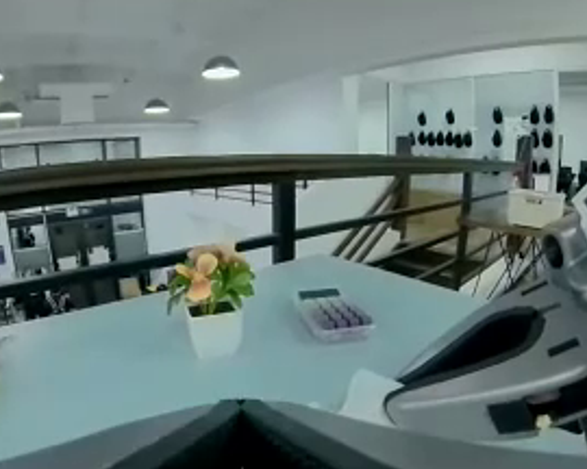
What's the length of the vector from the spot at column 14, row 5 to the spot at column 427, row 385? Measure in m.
About 4.979 meters.
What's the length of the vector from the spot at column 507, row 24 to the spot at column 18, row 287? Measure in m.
About 3.954 meters.
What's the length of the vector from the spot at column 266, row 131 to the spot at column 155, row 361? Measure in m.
About 5.297 meters.
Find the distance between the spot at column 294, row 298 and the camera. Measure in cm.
About 54.6 centimeters.
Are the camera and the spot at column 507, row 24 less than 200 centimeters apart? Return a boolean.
False
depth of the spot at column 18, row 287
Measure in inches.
About 20.0 inches.
